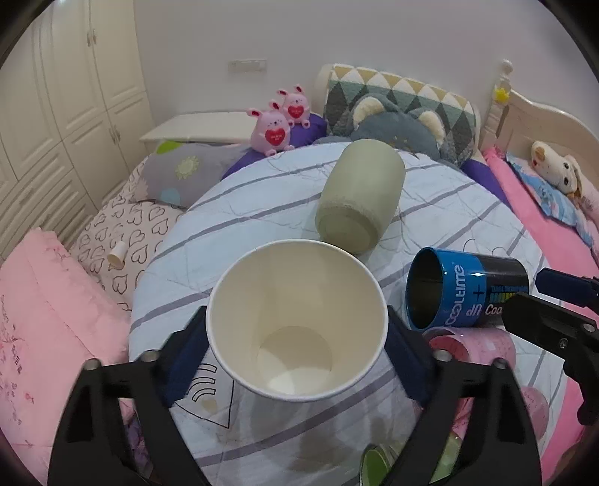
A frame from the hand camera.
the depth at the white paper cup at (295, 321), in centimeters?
15.3 cm
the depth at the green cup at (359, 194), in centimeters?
17.7 cm
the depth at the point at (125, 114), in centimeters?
114.0 cm
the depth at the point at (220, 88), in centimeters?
110.8 cm
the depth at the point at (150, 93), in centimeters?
122.4 cm
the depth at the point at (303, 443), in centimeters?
10.8 cm
